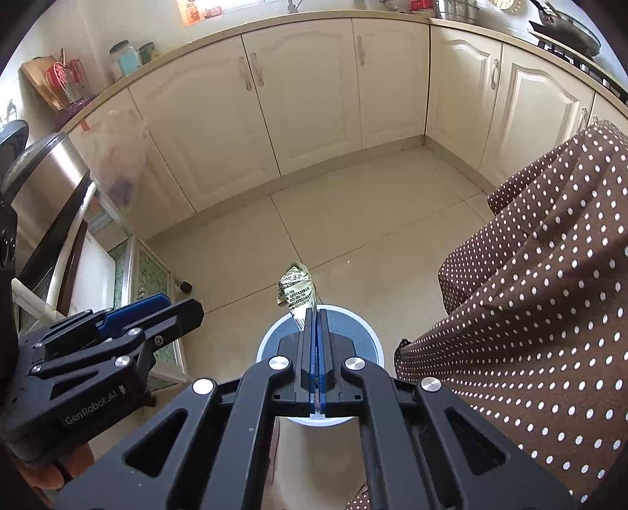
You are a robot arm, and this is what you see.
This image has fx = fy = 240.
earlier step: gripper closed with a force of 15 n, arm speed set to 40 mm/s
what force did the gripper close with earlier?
the gripper closed with a force of 15 n.

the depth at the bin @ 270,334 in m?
0.468 m

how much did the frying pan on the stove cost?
can't tell from the photo

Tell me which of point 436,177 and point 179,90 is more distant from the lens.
point 436,177

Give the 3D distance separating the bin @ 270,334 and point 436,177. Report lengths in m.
1.061 m

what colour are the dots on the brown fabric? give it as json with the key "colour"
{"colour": "white"}

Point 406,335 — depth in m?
0.664 m

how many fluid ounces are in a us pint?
16 fluid ounces

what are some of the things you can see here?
cabinets, tiled floor, black gripper, round bucket, crumpled wrapper, dotted fabric, frying pan

